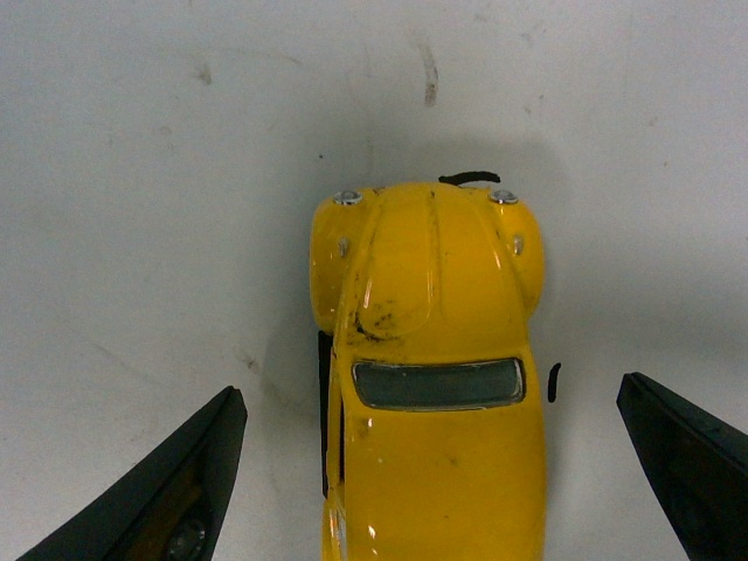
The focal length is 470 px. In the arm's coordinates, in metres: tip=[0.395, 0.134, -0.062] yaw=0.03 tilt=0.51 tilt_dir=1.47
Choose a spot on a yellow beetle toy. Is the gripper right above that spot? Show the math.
Yellow beetle toy: at (429, 352)
Where the gripper would land: (410, 390)
Error right in the picture: about 0.000 m
Error up in the picture: about 0.011 m
Picture right, in the arm's axes = (cos(yaw), sin(yaw)) = (cos(0.03), sin(0.03)) = (1.000, 0.030)
Picture up, in the arm's axes = (-sin(yaw), cos(yaw)) = (-0.030, 1.000)
Move = error right * picture right + error up * picture up = 0.000 * (1.000, 0.030) + 0.011 * (-0.030, 1.000) = (0.000, 0.011) m
Goal = tip + move = (0.395, 0.134) + (0.000, 0.011) = (0.395, 0.145) m
Distance to move = sqrt(0.000^2 + 0.011^2) = 0.011 m
Lined up (within 0.02 m)? 0.011 < 0.02, so yes
